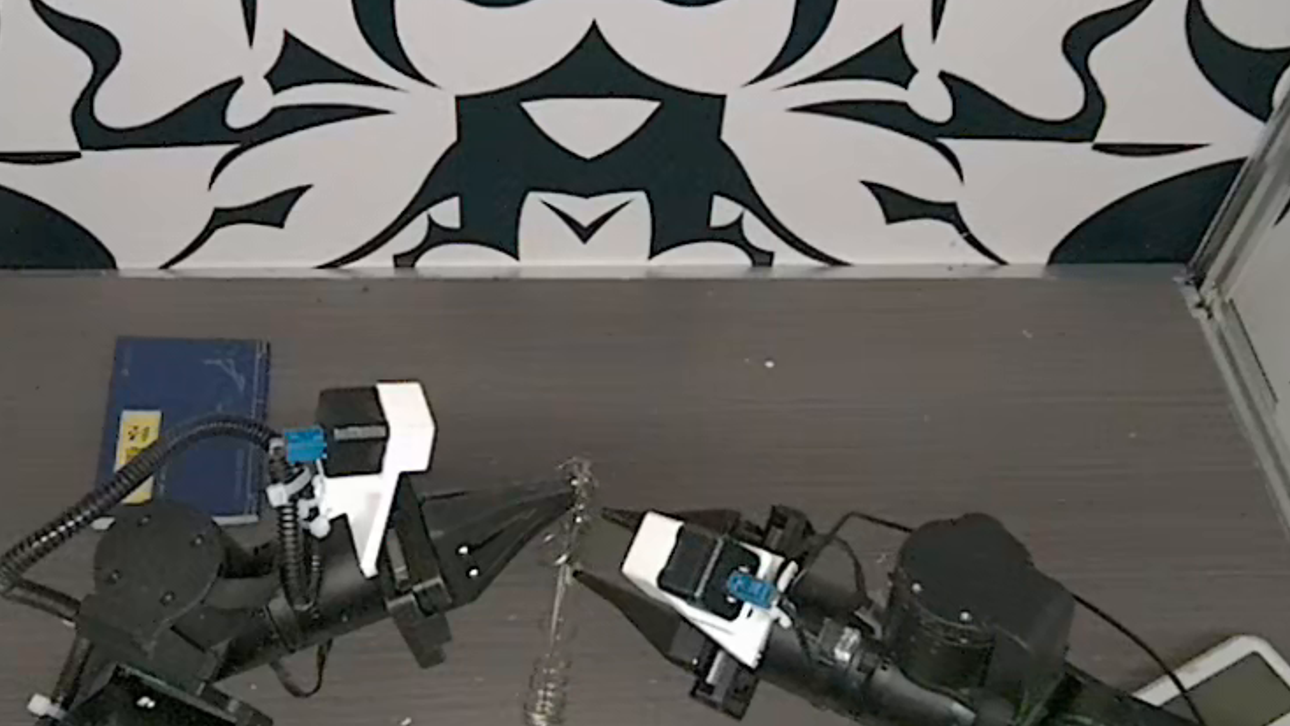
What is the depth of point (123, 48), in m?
1.088
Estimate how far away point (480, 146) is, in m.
1.164
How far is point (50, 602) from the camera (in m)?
0.549
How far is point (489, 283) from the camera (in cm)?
124.2
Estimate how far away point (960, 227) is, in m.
1.242
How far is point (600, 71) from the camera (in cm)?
111.0
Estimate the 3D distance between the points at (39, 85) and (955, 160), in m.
0.794
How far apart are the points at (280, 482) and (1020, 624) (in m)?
0.311
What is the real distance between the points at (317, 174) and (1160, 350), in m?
0.787
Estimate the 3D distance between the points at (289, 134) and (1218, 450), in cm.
84.3
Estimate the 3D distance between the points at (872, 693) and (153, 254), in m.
0.887
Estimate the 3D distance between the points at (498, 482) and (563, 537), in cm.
4.6
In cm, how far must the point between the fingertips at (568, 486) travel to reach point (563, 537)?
2.6
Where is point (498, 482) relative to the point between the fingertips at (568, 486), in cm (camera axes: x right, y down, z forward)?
-3.5, -0.2, -1.4
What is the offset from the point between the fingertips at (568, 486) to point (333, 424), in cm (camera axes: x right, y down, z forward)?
-10.3, -3.2, -9.8
